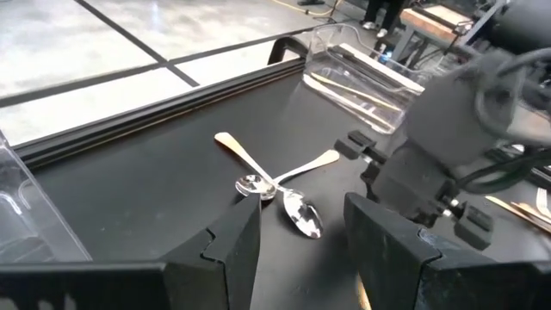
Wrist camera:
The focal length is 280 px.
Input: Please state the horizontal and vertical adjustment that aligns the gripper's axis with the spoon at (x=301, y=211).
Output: 1.8 cm to the right, then 12.1 cm down.
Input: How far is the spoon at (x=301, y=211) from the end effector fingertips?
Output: About 23.4 cm.
